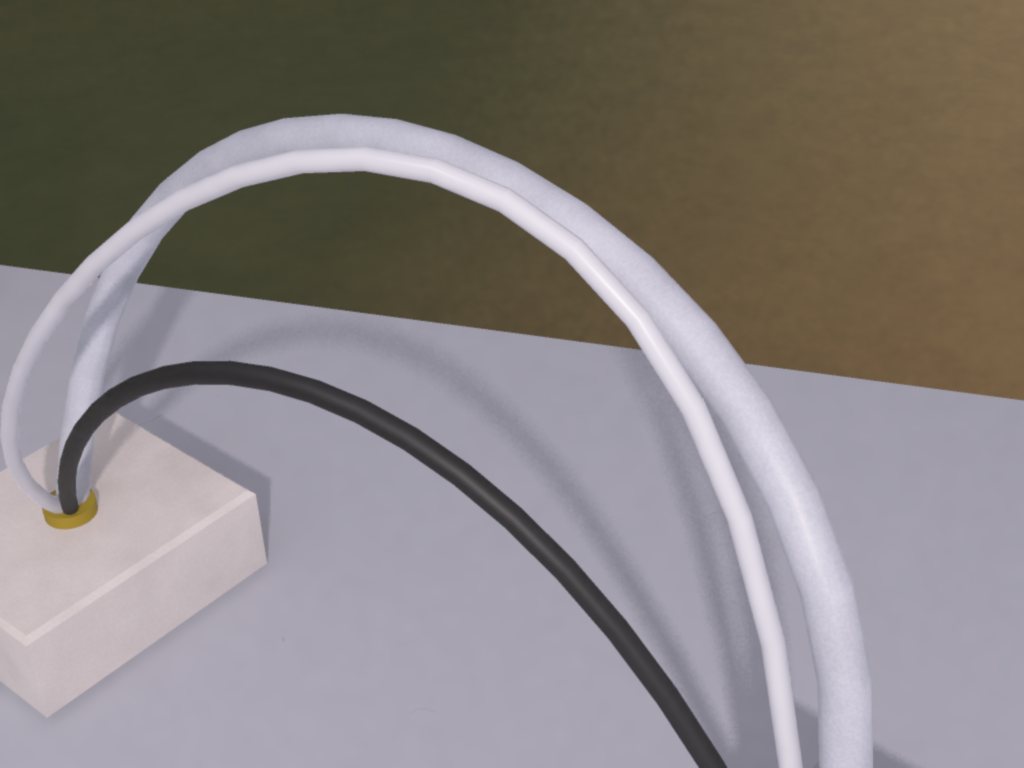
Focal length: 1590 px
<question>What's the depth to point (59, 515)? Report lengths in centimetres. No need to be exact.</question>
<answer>57 cm</answer>
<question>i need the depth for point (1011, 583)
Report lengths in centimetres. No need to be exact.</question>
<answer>58 cm</answer>
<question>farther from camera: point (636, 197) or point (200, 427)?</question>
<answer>point (636, 197)</answer>
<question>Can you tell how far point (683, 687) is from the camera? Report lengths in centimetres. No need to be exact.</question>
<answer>55 cm</answer>
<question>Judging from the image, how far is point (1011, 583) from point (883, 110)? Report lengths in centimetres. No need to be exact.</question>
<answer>223 cm</answer>
